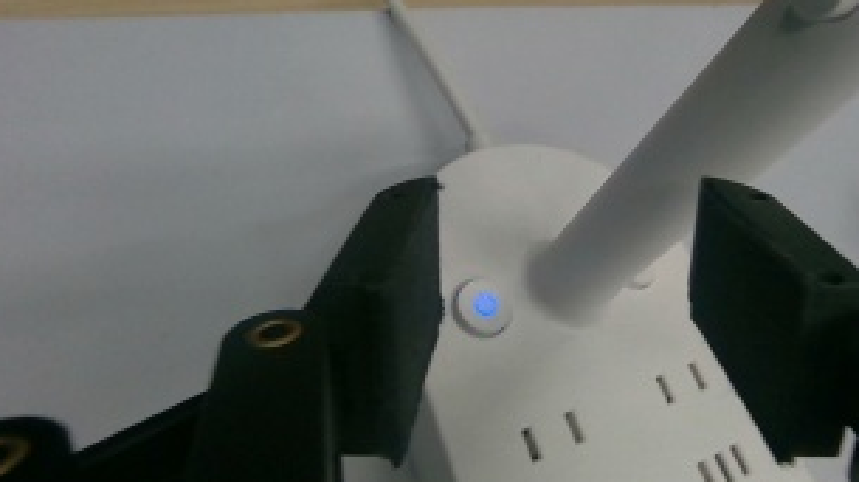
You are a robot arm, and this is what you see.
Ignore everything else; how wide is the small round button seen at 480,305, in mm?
15 millimetres
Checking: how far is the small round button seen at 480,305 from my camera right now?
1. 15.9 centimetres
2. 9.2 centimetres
1
